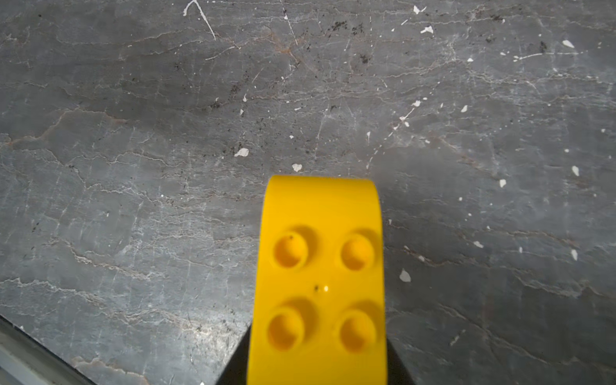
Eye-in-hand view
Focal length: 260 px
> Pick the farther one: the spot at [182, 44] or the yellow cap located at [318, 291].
The spot at [182, 44]
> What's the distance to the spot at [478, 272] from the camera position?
18 centimetres
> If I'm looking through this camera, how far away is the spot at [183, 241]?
22 centimetres
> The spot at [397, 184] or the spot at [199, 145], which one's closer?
The spot at [397, 184]
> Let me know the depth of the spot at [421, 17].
23 centimetres
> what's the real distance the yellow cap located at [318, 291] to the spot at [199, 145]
21 centimetres
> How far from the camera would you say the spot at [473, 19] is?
22 centimetres
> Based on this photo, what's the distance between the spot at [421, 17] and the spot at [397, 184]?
15 centimetres
